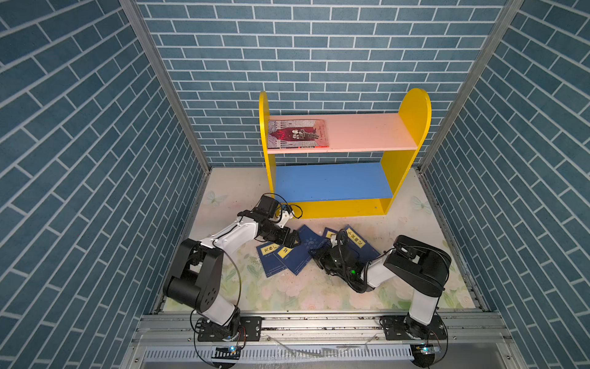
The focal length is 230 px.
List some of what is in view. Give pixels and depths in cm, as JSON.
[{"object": "pink red cover book", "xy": [283, 133], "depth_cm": 76.4}, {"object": "aluminium base rail", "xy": [277, 332], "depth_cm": 74.9}]
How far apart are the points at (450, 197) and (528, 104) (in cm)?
48.1
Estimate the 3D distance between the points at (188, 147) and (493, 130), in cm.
128.6
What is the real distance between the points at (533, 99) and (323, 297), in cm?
91.3
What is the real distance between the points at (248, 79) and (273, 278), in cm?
79.7
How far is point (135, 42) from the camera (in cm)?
76.6
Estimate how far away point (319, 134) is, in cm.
76.3
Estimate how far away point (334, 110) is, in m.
1.022
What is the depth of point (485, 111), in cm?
85.1
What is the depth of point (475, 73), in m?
0.872
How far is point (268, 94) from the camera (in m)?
0.961
